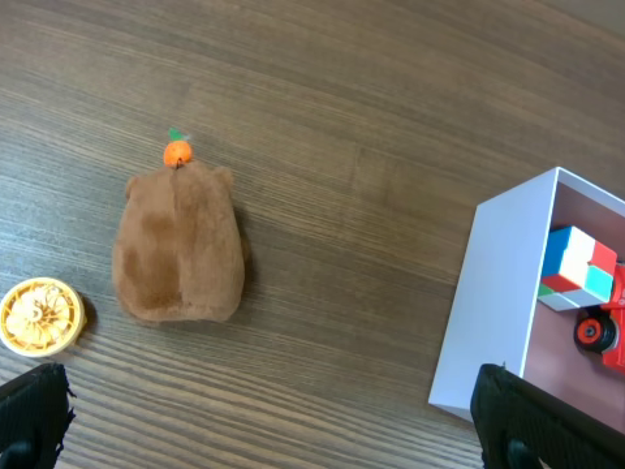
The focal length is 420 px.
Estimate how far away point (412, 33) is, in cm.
44.3
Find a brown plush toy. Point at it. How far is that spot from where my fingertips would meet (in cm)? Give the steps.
Where the fingertips would meet: at (269, 385), depth: about 9.5 cm
Brown plush toy: at (177, 249), depth: about 24.9 cm
Forward = object depth - fingertip depth = 24.9 - 9.5 = 15.4 cm
Right of the fingertips: about -5.6 cm
Down from the fingertips: about -2.6 cm
Straight-line distance = sqrt(forward^2 + right^2 + down^2) = sqrt(15.4^2 + (-5.6)^2 + (-2.6)^2) = 16.6 cm
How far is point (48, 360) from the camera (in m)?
0.29
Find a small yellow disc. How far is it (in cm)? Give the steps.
Position in the image: (42, 319)
Opposite edges: (41, 278), (41, 356)
Span in pixels = 356 - 278 = 78 px
Actual span: about 5.0 cm
Distance from the camera = focal length * actual span / span in pixels = 420 * 5.0 / 78 = 26.9 cm
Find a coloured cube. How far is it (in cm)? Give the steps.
Position in the image: (580, 261)
Opposite edges: (572, 308), (583, 232)
Span in pixels = sqrt((583 - 572)^2 + (308 - 232)^2) = 77 px
Actual span: about 6.7 cm
Distance from the camera = focal length * actual span / span in pixels = 420 * 6.7 / 77 = 36.5 cm
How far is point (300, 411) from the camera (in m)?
0.31
